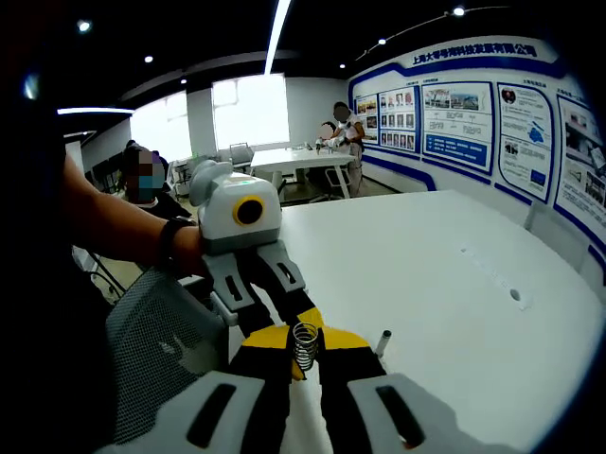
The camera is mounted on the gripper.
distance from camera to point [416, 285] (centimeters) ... 35
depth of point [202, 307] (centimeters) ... 28
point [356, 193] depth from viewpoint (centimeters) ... 262
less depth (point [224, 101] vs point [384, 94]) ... point [384, 94]
